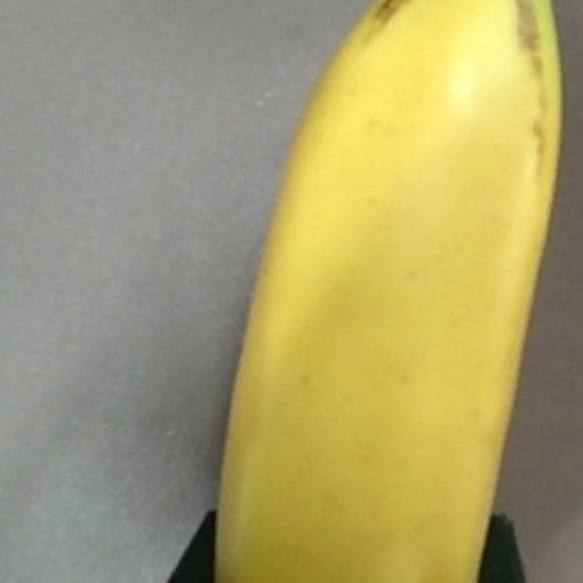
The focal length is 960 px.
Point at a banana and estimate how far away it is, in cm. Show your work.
Position in the image: (394, 295)
Endpoints: (242, 350), (513, 395)
Size in the image = √((513 - 242)² + (395 - 350)²) = 275 px
Real size ≈ 3.4 cm
Distance = focal length · real size / size in the image = 960 · 3.4 / 275 = 11.9 cm
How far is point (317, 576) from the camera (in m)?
0.116
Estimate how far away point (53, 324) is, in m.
0.171
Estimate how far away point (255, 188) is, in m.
0.166
